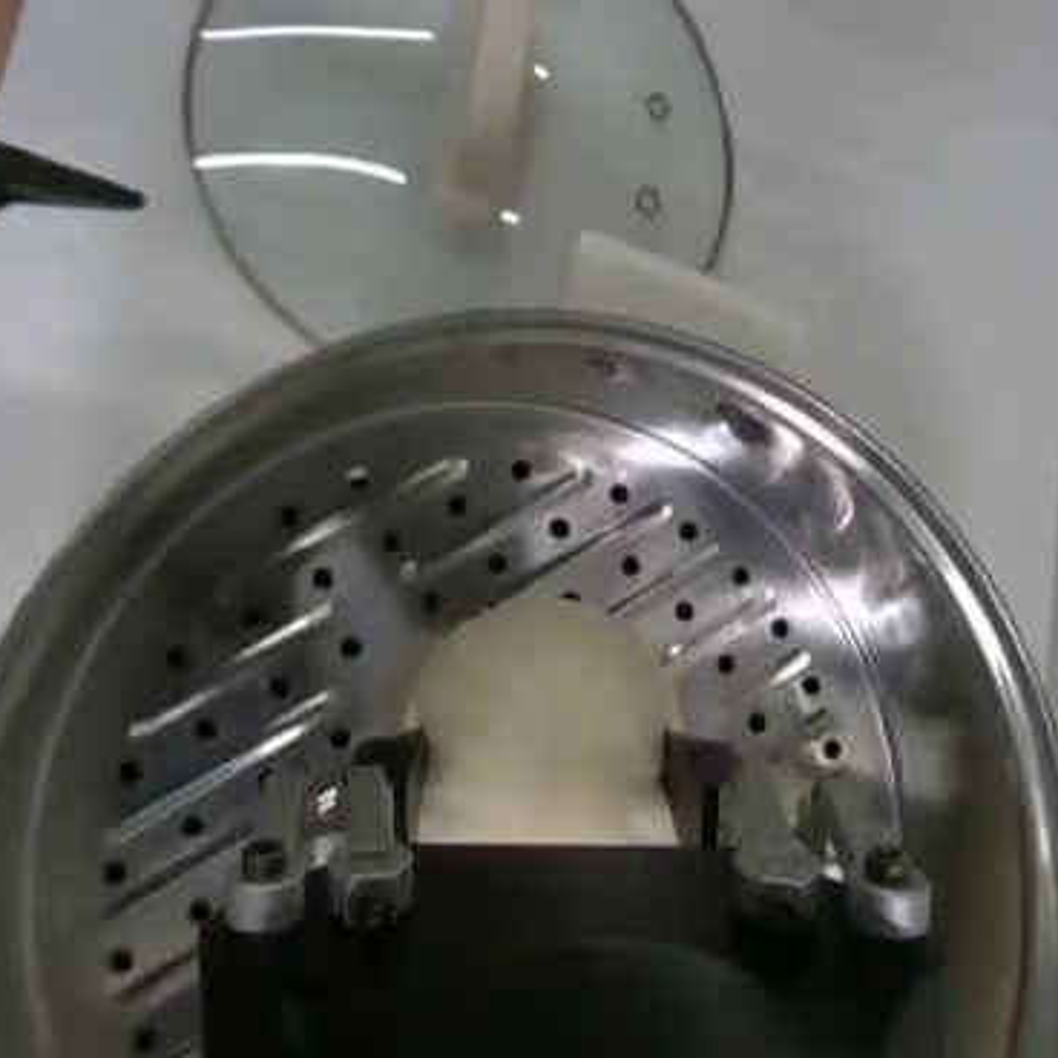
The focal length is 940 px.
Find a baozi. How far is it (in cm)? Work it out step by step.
Position in the image: (547, 705)
Opposite edges: (415, 717), (674, 717)
Size in the image = 674 - 415 = 259 px
True size: about 6.5 cm
Depth = focal length * true size / size in the image = 940 * 6.5 / 259 = 23.6 cm
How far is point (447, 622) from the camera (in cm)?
29.9
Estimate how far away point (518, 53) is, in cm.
40.8
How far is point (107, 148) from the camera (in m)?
0.44
